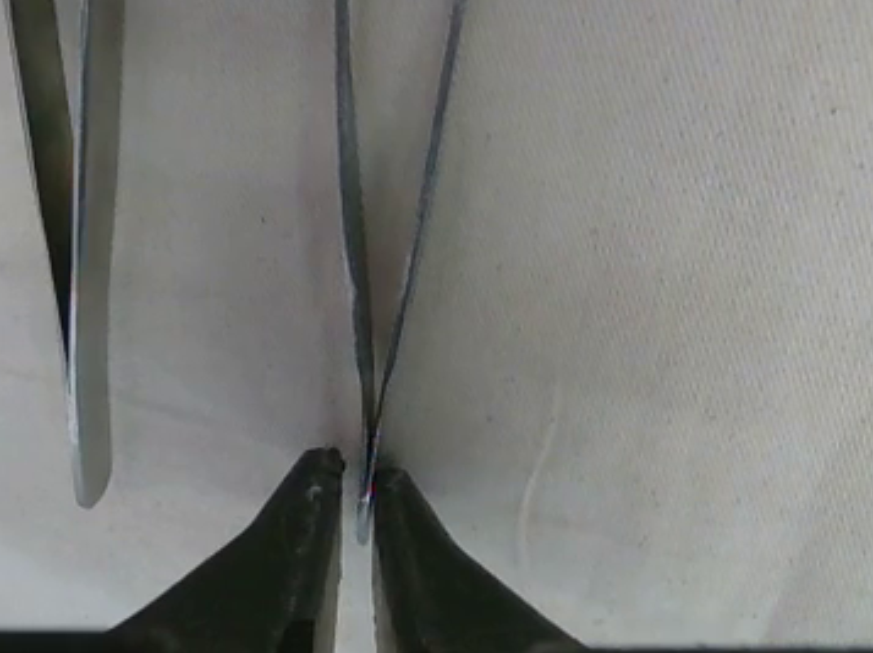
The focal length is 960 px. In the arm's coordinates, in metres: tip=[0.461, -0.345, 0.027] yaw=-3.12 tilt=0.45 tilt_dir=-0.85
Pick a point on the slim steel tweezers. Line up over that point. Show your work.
Slim steel tweezers: pixel (355, 245)
Going straight down, the gripper lands at: (352, 472)
Gap right in the image ≈ 0.000 m
Gap up in the image ≈ 0.039 m
Image right, in the arm's axes = (cos(yaw), sin(yaw)) = (cos(-3.12), sin(-3.12)) = (-1.000, -0.022)
Image up, in the arm's axes = (-sin(yaw), cos(yaw)) = (0.022, -1.000)
Move = gap right × image right + gap up × image up = 0.000 × (-1.000, -0.022) + 0.039 × (0.022, -1.000) = (0.001, -0.039) m
Goal = tip + move = (0.461, -0.345) + (0.001, -0.039) = (0.462, -0.384) m
Distance to move = √(0.001² + (-0.039)²) = 0.039 m
Lined up already (within 0.02 m)? 0.039 ≥ 0.02, so no
